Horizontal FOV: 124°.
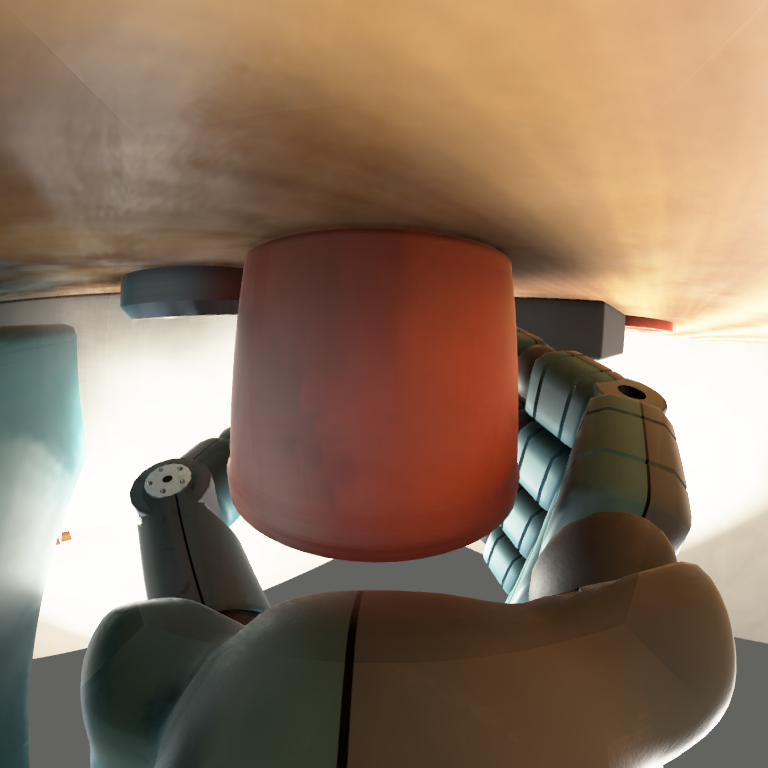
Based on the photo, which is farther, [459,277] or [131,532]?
[131,532]

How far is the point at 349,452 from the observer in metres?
0.06

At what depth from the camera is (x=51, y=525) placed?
0.06 metres

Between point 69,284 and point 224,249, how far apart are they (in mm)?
87

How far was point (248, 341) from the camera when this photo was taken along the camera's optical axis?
0.07 metres

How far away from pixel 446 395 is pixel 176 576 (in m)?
0.08

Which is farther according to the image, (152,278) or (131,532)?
(131,532)

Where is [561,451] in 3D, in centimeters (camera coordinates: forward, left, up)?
(11.1, -6.1, -2.3)

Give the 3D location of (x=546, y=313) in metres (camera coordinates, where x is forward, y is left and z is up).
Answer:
(0.182, -0.091, 0.039)

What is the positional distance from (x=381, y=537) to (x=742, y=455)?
243.1 cm

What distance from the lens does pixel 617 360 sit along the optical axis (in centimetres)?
184.3

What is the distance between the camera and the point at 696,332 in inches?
13.38

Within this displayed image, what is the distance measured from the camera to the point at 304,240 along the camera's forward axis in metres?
0.06

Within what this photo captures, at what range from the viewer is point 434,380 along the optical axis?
0.212 ft

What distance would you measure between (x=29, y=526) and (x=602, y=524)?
0.12 meters

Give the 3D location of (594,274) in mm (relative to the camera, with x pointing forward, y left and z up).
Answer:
(90, -63, 33)

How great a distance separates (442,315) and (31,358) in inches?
4.11

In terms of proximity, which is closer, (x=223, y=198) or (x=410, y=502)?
(x=223, y=198)

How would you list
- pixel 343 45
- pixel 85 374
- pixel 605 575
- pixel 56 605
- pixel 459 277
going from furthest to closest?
1. pixel 56 605
2. pixel 85 374
3. pixel 459 277
4. pixel 605 575
5. pixel 343 45

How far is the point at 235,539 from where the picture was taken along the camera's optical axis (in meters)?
0.10

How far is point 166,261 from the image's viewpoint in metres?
0.09

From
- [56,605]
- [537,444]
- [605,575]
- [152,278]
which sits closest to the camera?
[605,575]

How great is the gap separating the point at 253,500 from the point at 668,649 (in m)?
0.08
